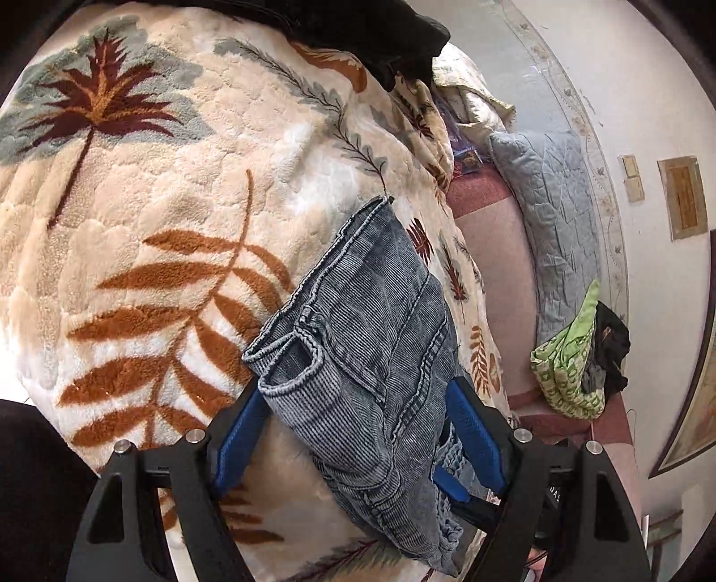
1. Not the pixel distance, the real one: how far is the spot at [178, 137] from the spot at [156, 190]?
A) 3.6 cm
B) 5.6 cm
A) 3.6 cm
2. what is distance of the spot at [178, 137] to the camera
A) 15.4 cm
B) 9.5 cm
B) 9.5 cm
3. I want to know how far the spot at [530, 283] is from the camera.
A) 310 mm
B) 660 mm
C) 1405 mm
B) 660 mm
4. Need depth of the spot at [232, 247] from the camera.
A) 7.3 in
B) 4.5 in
B) 4.5 in
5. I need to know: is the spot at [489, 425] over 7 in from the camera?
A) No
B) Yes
A) No
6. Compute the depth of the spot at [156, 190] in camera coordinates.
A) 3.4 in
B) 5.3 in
A) 3.4 in
